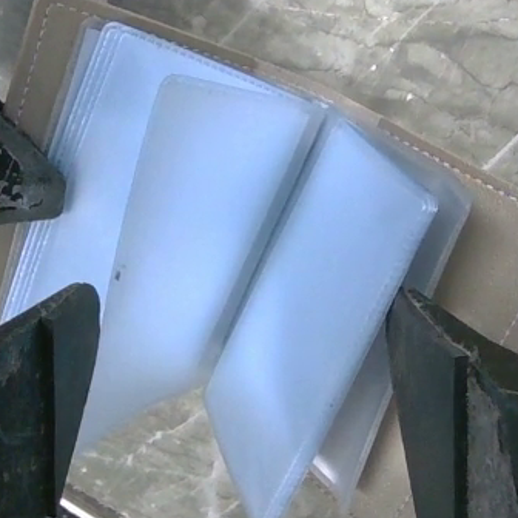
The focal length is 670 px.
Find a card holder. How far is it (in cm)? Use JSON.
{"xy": [361, 211], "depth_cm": 14.7}
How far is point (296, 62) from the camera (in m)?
0.192
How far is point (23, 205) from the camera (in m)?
0.169
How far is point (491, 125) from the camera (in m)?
0.179
